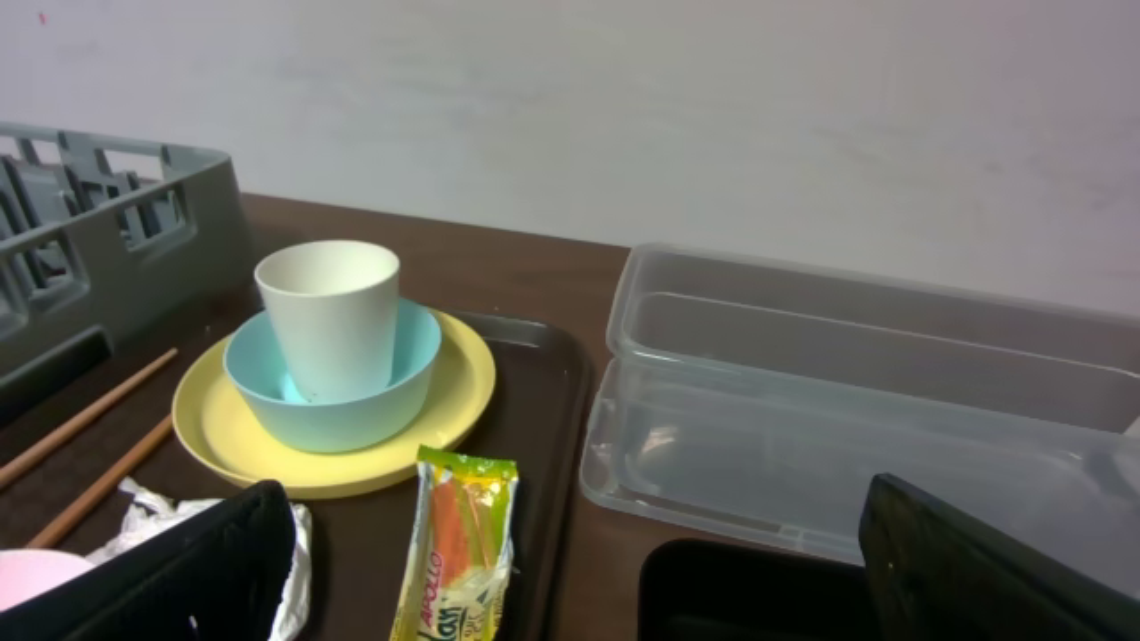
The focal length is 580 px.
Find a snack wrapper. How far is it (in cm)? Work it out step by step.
Location: (456, 572)
Endpoints: (410, 544), (512, 559)
Apparent size = sqrt((512 - 410)**2 + (559 - 544)**2) = 103 px
True size ~ 4.5 cm
Distance from the camera = focal length * true size / apparent size = 580 * 4.5 / 103 = 25.3 cm
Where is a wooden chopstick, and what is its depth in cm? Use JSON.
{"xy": [148, 371], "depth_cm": 37.0}
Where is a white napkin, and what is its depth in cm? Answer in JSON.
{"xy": [152, 513], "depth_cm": 26.7}
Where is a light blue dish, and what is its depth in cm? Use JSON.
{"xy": [326, 428], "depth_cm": 30.2}
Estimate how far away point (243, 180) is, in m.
0.652
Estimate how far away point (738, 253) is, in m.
0.586
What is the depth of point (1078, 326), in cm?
33.3
